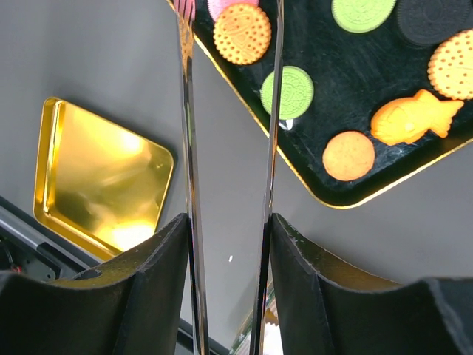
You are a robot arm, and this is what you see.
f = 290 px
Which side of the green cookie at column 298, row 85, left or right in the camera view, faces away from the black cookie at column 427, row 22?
left
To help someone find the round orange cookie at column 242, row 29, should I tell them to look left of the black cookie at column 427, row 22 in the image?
yes
